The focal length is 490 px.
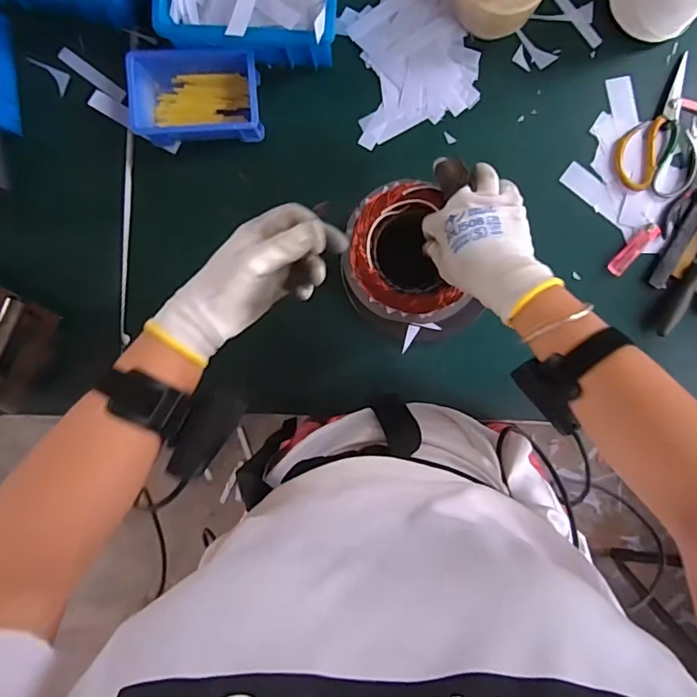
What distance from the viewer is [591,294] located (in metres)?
0.614

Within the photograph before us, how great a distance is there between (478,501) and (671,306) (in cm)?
44.0

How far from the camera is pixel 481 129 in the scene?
603mm

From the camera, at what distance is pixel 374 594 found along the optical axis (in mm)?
227

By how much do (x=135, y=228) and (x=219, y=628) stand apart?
1.811ft

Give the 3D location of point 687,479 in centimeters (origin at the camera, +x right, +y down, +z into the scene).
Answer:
(21.3, 8.1, 29.7)

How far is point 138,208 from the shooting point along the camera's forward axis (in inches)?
25.37

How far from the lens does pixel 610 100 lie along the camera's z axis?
0.588 meters

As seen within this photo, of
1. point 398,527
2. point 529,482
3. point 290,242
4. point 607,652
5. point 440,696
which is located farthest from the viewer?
point 529,482

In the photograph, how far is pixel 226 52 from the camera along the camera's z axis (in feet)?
1.854

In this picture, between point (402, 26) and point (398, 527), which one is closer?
point (398, 527)

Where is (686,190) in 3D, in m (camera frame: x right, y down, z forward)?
(0.436, -0.205, 0.580)

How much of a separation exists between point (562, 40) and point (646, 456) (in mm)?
548

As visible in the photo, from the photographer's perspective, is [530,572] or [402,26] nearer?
[530,572]

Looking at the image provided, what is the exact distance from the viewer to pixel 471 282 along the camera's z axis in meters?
0.408

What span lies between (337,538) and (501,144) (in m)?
0.536

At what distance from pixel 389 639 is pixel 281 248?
0.263 m

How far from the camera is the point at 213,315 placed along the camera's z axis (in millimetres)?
387

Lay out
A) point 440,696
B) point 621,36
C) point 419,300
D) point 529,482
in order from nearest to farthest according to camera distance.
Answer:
point 440,696
point 529,482
point 419,300
point 621,36

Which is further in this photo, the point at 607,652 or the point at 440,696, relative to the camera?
the point at 607,652

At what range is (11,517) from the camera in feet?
1.096

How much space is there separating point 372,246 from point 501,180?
14.2 cm

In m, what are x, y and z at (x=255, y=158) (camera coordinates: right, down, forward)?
(-0.119, -0.252, 0.639)
